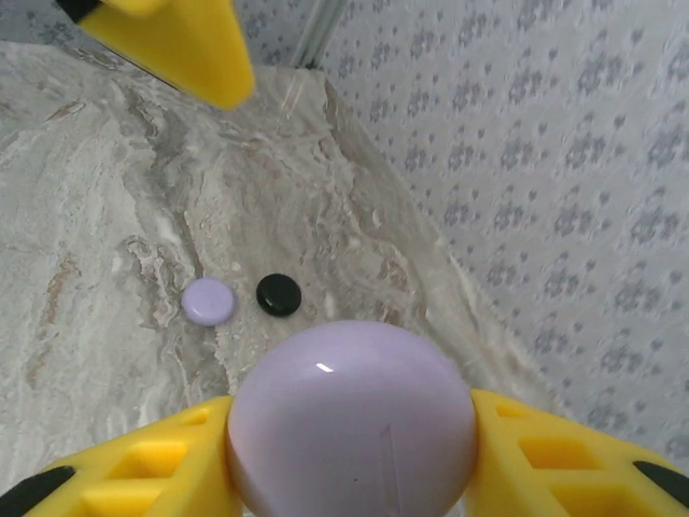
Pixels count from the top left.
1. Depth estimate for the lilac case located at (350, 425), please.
It's roughly 70 millimetres from the lens.
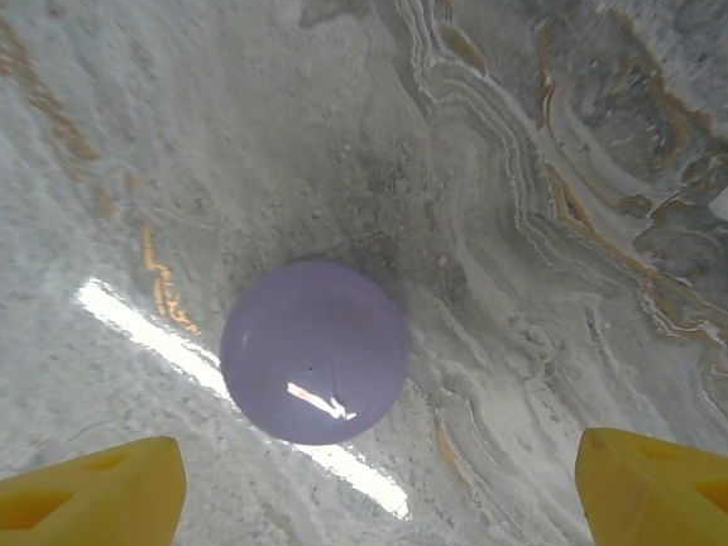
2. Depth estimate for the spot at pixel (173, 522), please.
It's roughly 91 millimetres from the lens.
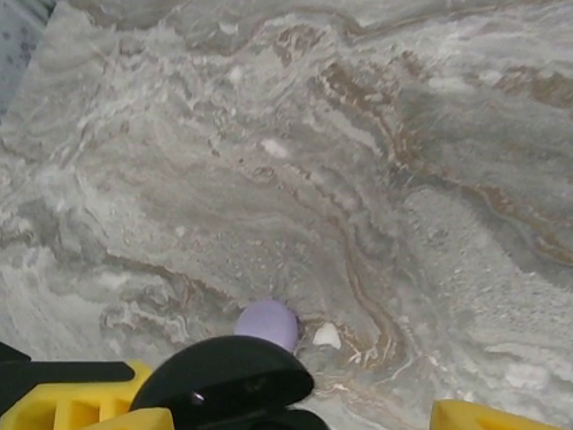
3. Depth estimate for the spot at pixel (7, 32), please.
It's roughly 781 millimetres from the lens.
